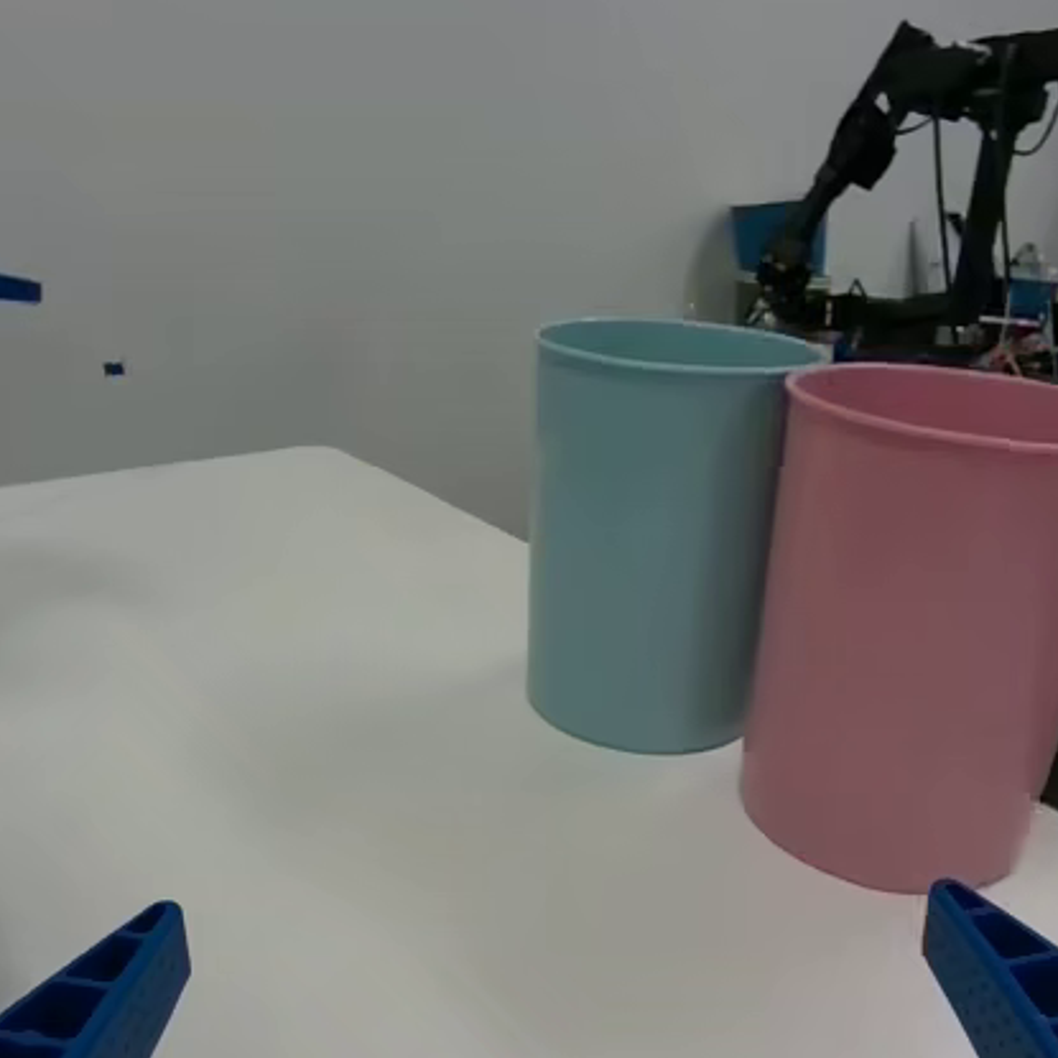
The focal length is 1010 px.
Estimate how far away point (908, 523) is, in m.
0.407
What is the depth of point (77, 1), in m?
1.269
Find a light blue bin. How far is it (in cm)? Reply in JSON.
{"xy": [651, 518], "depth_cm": 51.8}
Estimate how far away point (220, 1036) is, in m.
0.378
